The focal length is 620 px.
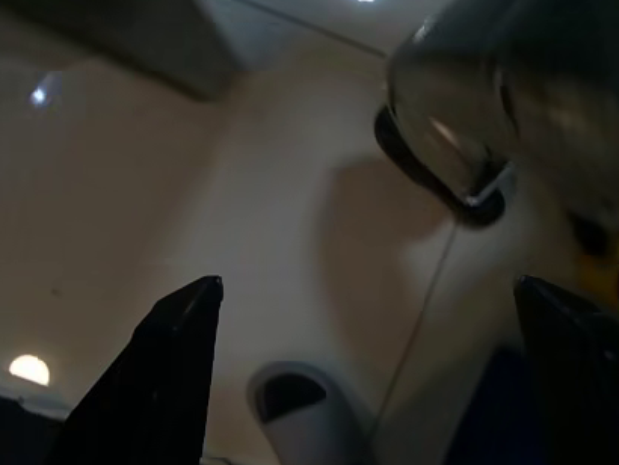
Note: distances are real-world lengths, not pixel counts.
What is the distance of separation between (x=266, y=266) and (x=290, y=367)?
0.123 metres

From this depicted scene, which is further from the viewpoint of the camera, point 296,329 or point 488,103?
point 296,329

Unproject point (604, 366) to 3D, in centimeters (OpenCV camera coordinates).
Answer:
(3.9, 1.8, 8.1)

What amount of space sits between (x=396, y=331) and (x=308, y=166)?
21.8cm

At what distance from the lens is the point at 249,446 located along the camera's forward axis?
2.413ft

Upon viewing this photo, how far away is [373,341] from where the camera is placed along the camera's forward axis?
2.383 feet

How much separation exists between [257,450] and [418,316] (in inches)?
9.85

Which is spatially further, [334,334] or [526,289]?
[334,334]

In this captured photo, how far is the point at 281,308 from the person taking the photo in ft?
2.359

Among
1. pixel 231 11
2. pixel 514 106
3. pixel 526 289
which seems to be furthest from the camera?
pixel 231 11

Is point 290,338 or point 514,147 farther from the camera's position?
point 290,338

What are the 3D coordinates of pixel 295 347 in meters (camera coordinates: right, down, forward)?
(-0.016, 0.135, 0.725)

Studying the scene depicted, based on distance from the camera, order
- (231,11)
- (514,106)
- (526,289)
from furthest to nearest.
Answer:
(231,11), (514,106), (526,289)

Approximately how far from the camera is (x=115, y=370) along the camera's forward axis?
0.278 feet

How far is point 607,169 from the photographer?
0.612 ft

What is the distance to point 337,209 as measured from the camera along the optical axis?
0.701 m

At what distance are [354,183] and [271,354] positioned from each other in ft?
0.724

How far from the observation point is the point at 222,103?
69.9cm

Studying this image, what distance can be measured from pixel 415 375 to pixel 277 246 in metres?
0.226

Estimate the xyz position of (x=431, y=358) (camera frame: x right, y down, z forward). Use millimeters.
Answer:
(145, 150, 730)

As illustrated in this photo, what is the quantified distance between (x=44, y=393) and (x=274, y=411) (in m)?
0.274

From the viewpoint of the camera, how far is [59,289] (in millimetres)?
727

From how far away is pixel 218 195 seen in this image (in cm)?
70.3
